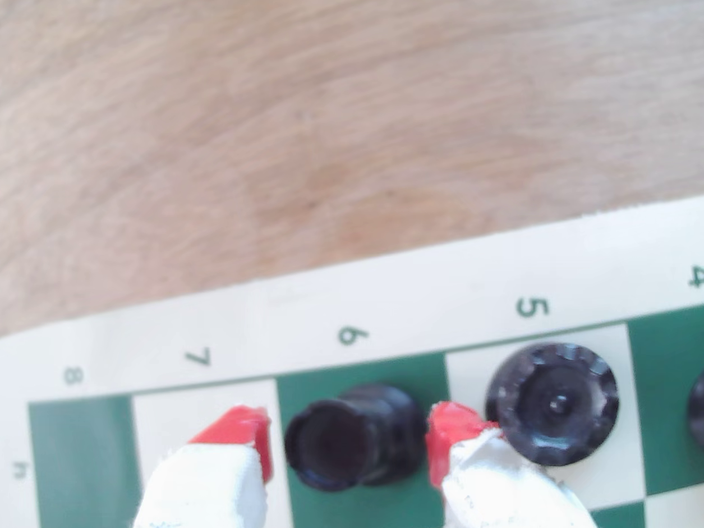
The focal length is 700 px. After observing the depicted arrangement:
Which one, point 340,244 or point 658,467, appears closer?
point 658,467

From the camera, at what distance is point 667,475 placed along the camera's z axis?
0.404ft

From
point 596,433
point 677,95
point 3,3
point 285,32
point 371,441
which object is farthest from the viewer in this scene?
point 3,3

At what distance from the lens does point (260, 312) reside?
155mm

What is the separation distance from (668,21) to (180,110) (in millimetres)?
127

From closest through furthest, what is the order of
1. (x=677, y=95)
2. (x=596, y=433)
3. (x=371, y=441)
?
(x=596, y=433) → (x=371, y=441) → (x=677, y=95)

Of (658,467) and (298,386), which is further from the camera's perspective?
(298,386)

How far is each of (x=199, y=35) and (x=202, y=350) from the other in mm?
86

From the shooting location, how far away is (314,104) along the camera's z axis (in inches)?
6.38

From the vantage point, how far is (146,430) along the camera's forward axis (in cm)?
15.7

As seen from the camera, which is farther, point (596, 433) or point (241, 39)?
point (241, 39)

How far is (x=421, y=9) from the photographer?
160 mm

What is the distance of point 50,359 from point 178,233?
5.1 cm

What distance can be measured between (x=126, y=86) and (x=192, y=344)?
0.254 feet

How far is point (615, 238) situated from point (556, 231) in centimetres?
1.3

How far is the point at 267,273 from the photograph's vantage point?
0.156 m

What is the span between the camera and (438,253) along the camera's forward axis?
147 millimetres

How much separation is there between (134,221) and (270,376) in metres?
0.055

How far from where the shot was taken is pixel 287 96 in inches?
6.48

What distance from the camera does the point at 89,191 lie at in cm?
17.6

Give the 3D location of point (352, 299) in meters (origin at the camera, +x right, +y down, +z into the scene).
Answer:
(0.000, 0.008, 0.150)

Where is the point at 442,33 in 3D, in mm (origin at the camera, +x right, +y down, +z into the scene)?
(21, -56, 157)

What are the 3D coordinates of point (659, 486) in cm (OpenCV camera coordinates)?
(6.3, 4.5, 12.3)
